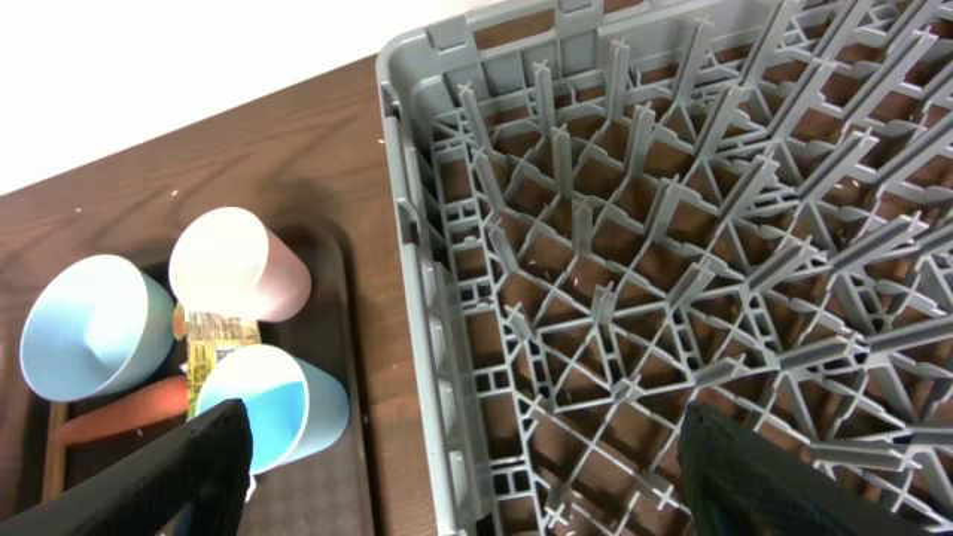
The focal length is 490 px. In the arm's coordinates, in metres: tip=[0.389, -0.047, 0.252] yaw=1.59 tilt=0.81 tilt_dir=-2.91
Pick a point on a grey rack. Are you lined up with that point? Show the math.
Grey rack: pixel (670, 161)
Spot straight below the gripper: (553, 445)
Offset right in the picture ≈ 0.099 m
Offset up in the picture ≈ 0.202 m
Picture right, in the arm's axes = (cos(yaw), sin(yaw)) = (cos(1.59), sin(1.59)) = (-0.019, 1.000)
Picture up, in the arm's axes = (-sin(yaw), cos(yaw)) = (-1.000, -0.019)
Move = offset right × picture right + offset up × picture up = 0.099 × (-0.019, 1.000) + 0.202 × (-1.000, -0.019) = (-0.204, 0.095) m
New position = tip + move = (0.389, -0.047) + (-0.204, 0.095) = (0.185, 0.048) m
Distance to move = √((-0.204)² + 0.095²) = 0.225 m
Lined up (within 0.02 m)? 0.225 ≥ 0.02, so no
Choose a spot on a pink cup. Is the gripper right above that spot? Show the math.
Pink cup: pixel (240, 270)
Spot straight below the gripper: (553, 445)
Offset right in the picture ≈ -0.231 m
Offset up in the picture ≈ 0.124 m
Picture right, in the arm's axes = (cos(yaw), sin(yaw)) = (cos(1.59), sin(1.59)) = (-0.019, 1.000)
Picture up, in the arm's axes = (-sin(yaw), cos(yaw)) = (-1.000, -0.019)
Move = offset right × picture right + offset up × picture up = -0.231 × (-0.019, 1.000) + 0.124 × (-1.000, -0.019) = (-0.120, -0.233) m
New position = tip + move = (0.389, -0.047) + (-0.120, -0.233) = (0.269, -0.280) m
Distance to move = √((-0.120)² + (-0.233)²) = 0.262 m
Lined up (within 0.02 m)? 0.262 ≥ 0.02, so no
